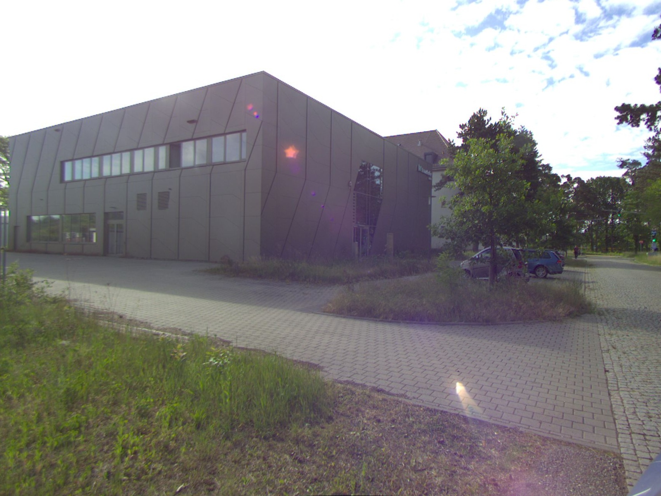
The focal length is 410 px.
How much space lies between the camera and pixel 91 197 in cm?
3051

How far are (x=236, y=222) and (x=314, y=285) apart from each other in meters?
10.5

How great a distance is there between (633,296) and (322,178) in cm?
1815

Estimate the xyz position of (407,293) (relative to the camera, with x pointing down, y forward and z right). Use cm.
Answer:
(101, 945, 179)

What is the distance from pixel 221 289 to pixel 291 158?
13351 millimetres

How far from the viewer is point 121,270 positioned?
18202 millimetres

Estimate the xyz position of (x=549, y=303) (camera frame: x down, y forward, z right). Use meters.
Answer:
(1.18, 8.95, 4.89)

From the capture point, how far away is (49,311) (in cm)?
719

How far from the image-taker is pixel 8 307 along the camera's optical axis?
6513 mm

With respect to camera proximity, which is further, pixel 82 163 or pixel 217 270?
pixel 82 163

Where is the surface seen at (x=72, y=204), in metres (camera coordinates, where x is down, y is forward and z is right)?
(-3.15, 32.03, -19.56)

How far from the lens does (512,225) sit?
12104mm

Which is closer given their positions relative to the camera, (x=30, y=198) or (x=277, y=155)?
(x=277, y=155)

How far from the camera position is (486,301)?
8766mm

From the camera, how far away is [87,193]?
30749 millimetres

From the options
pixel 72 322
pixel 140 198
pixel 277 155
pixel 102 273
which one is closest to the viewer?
pixel 72 322

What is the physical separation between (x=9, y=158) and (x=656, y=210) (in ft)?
182

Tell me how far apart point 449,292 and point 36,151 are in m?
38.5

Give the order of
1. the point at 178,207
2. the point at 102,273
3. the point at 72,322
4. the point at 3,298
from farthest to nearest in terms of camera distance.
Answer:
the point at 178,207 > the point at 102,273 > the point at 3,298 > the point at 72,322

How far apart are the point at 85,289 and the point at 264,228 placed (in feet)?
35.4

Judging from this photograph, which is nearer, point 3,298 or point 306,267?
point 3,298

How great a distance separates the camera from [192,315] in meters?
8.22

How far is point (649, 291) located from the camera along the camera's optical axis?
567 inches
